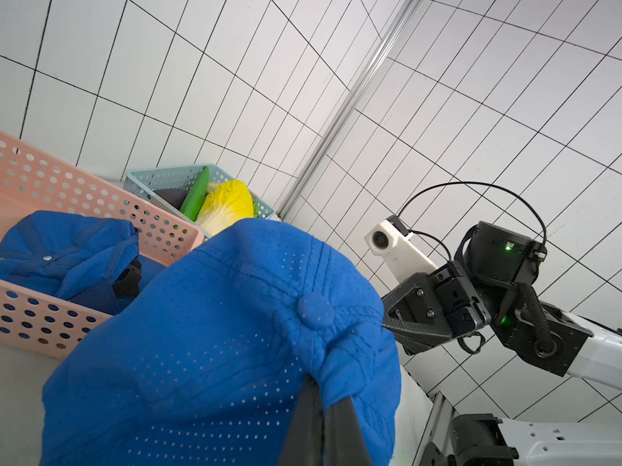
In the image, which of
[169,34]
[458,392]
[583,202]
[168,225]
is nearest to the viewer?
[168,225]

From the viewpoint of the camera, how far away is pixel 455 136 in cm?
68.5

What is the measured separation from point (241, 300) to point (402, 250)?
0.714 feet

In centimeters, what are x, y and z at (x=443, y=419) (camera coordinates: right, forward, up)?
(29.8, 58.6, -39.5)

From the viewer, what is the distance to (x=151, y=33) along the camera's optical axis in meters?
0.453

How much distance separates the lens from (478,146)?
0.654 metres

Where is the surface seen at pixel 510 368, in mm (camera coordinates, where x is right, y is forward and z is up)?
(453, 591, -290)

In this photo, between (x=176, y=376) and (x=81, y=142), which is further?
(x=81, y=142)

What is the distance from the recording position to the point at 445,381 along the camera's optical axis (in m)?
0.660

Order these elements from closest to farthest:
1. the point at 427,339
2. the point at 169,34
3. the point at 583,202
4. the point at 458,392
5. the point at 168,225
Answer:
the point at 427,339
the point at 168,225
the point at 169,34
the point at 583,202
the point at 458,392

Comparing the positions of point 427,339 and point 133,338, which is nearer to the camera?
point 133,338

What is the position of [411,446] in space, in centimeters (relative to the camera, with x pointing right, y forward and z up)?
(18.1, 46.9, -36.1)

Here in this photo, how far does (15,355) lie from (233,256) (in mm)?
290

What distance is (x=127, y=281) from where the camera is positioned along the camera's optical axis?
31.0cm

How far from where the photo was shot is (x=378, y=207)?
78.1 cm

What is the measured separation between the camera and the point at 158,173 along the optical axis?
1.641 feet

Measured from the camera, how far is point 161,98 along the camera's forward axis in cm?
52.6

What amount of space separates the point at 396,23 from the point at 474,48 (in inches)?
9.52

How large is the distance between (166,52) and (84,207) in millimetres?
302

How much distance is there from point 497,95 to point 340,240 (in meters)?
0.532

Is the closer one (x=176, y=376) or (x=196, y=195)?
(x=176, y=376)

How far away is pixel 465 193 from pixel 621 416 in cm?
49.7

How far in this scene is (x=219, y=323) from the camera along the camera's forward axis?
103mm
